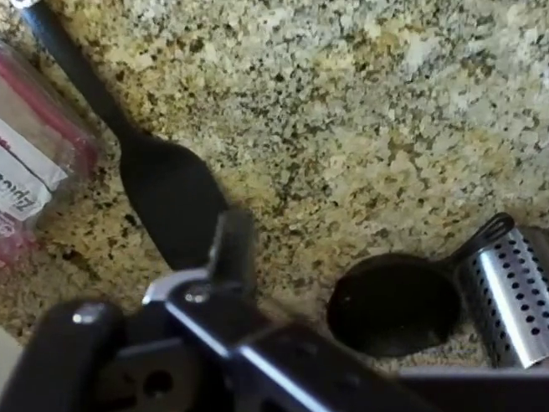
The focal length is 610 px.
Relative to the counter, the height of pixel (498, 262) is 4.9 cm.
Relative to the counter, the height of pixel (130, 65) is 0.0 cm.
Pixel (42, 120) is 4.0 cm above the counter.
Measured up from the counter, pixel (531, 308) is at 12.2 cm.
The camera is 54.3 cm above the counter.
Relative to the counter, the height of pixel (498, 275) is 6.5 cm.
